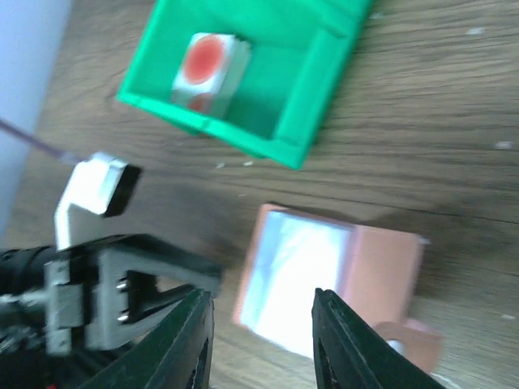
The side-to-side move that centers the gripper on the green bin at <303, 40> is 3.5cm right.
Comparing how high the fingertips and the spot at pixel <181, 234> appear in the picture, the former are lower.
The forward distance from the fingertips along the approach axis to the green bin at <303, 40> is 23.2cm.
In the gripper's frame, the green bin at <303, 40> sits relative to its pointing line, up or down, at 7.7cm up.
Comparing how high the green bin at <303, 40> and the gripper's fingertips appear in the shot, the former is higher.
